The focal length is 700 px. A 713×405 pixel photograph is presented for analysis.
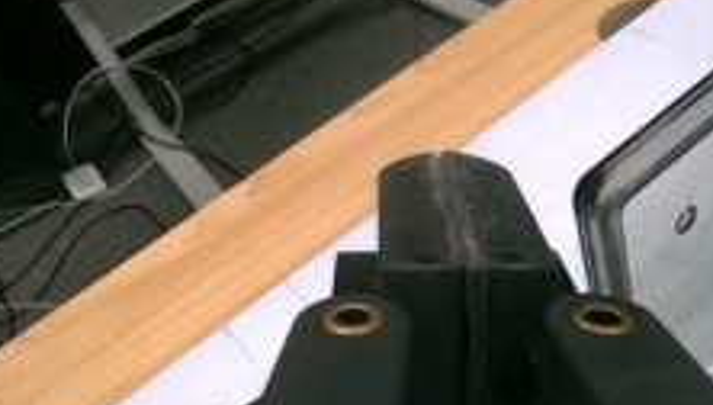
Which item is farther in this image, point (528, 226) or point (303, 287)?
point (303, 287)

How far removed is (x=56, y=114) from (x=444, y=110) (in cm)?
137.8

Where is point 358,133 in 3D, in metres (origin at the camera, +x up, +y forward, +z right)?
(0.036, 0.381, 0.002)

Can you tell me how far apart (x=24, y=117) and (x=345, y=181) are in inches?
50.24

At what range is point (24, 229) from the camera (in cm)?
158.1

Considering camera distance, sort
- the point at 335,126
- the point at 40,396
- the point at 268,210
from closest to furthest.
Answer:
the point at 40,396 < the point at 268,210 < the point at 335,126

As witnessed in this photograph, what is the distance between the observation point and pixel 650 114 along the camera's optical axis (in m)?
0.300

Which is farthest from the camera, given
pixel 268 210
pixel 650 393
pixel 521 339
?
pixel 268 210

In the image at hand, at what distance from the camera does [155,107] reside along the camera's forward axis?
1.766 m

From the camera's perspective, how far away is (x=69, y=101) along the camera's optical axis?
59.27 inches

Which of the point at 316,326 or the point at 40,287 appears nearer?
the point at 316,326

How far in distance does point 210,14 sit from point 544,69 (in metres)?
1.771

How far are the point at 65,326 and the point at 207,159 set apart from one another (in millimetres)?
1250

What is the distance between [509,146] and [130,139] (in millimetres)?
1510

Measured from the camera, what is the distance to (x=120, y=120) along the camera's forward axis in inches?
64.59

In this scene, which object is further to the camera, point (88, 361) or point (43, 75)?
point (43, 75)

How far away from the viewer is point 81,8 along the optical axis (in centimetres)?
141.8

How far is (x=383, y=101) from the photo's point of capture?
394 millimetres

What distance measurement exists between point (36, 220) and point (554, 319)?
1.679 meters

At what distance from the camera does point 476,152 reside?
0.315 m

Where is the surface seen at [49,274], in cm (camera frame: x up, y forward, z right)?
(-14.9, 144.8, -62.0)

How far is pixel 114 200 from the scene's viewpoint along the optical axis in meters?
1.555

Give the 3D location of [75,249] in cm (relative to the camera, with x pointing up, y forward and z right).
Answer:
(-9.9, 148.2, -58.0)
